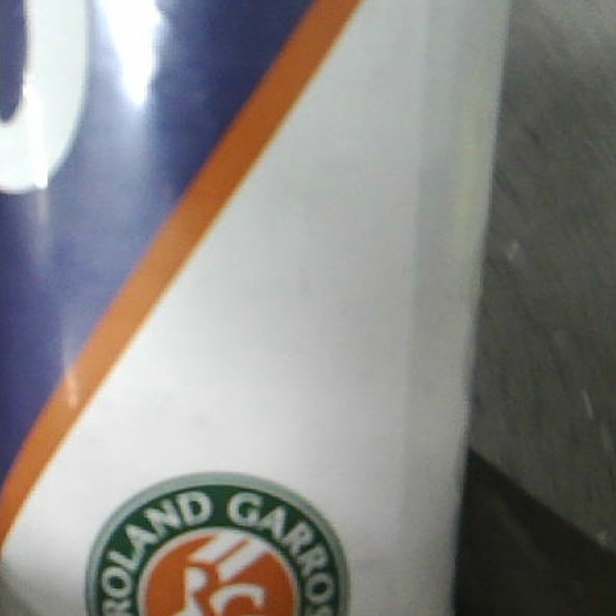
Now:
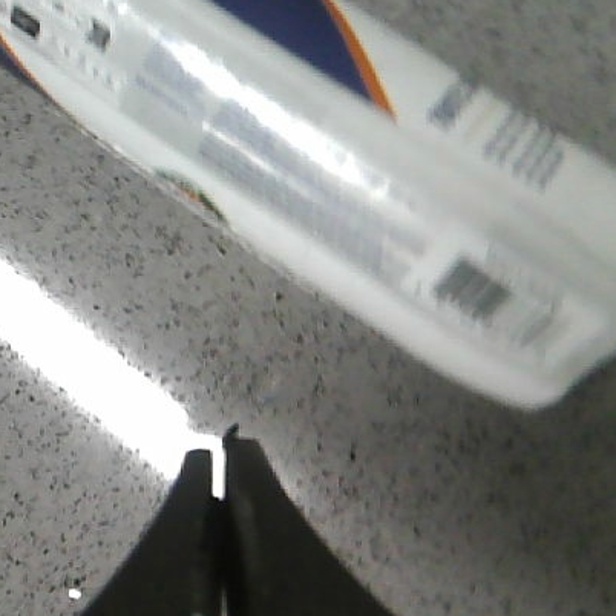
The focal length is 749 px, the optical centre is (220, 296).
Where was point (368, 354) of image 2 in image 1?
hidden
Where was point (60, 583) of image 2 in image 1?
out of view
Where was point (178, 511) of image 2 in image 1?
on the gripper
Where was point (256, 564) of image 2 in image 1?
on the gripper
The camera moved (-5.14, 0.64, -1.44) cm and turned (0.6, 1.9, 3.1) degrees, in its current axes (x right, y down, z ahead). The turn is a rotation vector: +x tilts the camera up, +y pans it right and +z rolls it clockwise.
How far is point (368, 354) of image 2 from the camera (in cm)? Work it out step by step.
Match in image 1: hidden, so can't triangulate
Depth ≈ 23.6 cm
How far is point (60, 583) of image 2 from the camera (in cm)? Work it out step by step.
Match in image 1: out of view, so can't triangulate
Depth ≈ 24.4 cm
